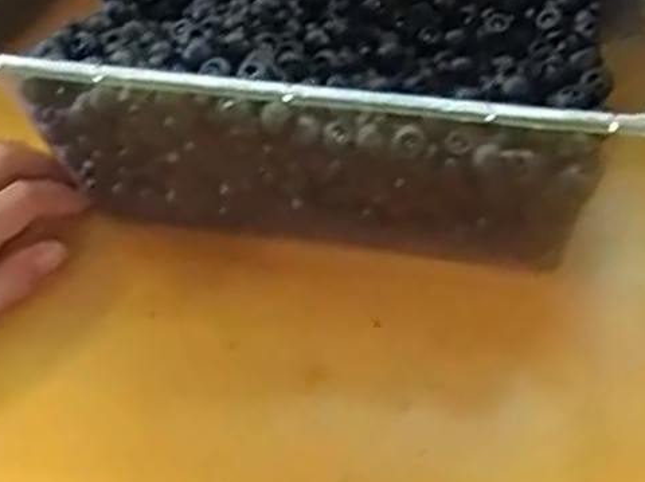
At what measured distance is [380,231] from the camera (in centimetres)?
44.5

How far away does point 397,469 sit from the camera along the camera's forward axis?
40.9 cm

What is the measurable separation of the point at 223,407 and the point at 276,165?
0.383 ft

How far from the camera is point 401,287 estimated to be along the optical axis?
1.491ft

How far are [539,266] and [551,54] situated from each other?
0.109 m

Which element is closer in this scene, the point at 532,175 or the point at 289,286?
the point at 532,175

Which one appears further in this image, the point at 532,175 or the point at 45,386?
the point at 45,386

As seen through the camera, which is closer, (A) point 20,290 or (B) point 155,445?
(B) point 155,445

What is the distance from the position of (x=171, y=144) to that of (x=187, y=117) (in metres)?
0.028

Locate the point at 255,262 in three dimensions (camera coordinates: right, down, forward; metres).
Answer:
(-0.035, 0.011, 0.469)

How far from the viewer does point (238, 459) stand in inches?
16.09

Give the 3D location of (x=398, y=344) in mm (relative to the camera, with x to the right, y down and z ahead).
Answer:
(37, 50, 440)

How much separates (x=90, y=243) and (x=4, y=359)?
74 millimetres

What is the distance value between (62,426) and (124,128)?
0.144 m

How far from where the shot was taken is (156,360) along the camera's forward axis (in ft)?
1.439

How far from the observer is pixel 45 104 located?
16.16 inches

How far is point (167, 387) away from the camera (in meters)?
0.430

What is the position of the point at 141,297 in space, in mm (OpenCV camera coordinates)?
(-94, 29, 462)

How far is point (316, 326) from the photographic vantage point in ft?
1.452

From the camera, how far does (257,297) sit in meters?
0.456

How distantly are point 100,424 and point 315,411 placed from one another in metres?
0.101
